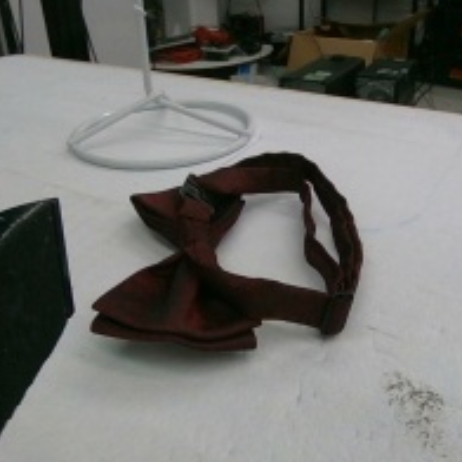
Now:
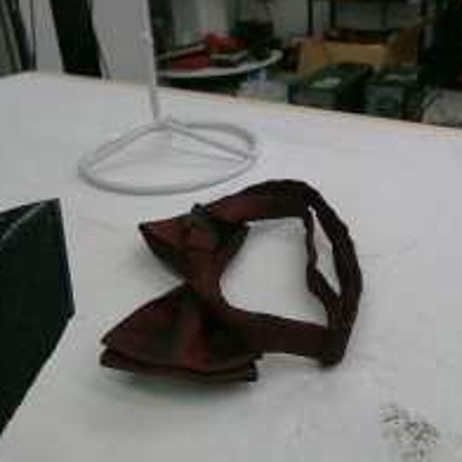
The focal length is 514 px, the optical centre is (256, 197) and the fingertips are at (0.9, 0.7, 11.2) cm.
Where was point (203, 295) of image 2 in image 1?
[198, 262]
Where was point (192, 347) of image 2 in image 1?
[187, 314]
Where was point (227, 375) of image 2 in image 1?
[225, 342]
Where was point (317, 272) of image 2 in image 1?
[315, 242]
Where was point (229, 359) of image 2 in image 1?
[227, 325]
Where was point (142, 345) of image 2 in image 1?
[135, 311]
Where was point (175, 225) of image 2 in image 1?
[169, 196]
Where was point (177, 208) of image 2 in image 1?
[171, 182]
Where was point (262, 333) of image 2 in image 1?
[261, 299]
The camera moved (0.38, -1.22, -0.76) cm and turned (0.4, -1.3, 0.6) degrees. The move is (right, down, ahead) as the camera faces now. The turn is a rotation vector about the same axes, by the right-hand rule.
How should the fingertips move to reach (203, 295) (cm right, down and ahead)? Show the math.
Match in image 1: (198, 262)
Lens distortion: small
Without the rotation = (198, 262) rotated by (-0.4, 1.3, -0.6) degrees = (210, 266)
Disparity in y = 266 - 295 = -29 px
Pixels from centre = 266 - 197 = 69 px
Depth = (focal length * move down - pixels from centre * move ahead) / disparity = (514 * (-1.22) - 69 * (-0.76)) / (-29) = (-627.08 - (-52.44)) / (-29) = -574.64 / (-29) = 19.8 cm
Right of the camera = (x - centre x) * depth / focal length = (203 - 256) * 19.8 / 514 = -2.0 cm
Down from the camera = (y - centre y) * depth / focal length = (295 - 197) * 19.8 / 514 = 3.8 cm
From the fingertips = (right, down, depth) - fingertips = (-2.0, 3.8, 19.8) - (0.9, 0.7, 11.2) = (-2.9, 3.1, 8.6) cm
Between the fingers? no
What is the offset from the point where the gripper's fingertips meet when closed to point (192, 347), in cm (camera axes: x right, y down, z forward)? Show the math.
Match in image 1: (187, 314)
Lens distortion: small
Without the rotation = (187, 314) rotated by (-0.4, 1.3, -0.6) degrees = (200, 318)
Disparity in y = 318 - 347 = -29 px
Pixels from centre = 318 - 197 = 121 px
Depth = (focal length * move down - pixels from centre * move ahead) / disparity = (514 * (-1.22) - 121 * (-0.76)) / (-29) = (-627.08 - (-91.96)) / (-29) = -535.12 / (-29) = 18.5 cm
Right of the camera = (x - centre x) * depth / focal length = (192 - 256) * 18.5 / 514 = -2.3 cm
Down from the camera = (y - centre y) * depth / focal length = (347 - 197) * 18.5 / 514 = 5.4 cm
From the fingertips = (right, down, depth) - fingertips = (-2.3, 5.4, 18.5) - (0.9, 0.7, 11.2) = (-3.2, 4.7, 7.3) cm
Between the fingers? no
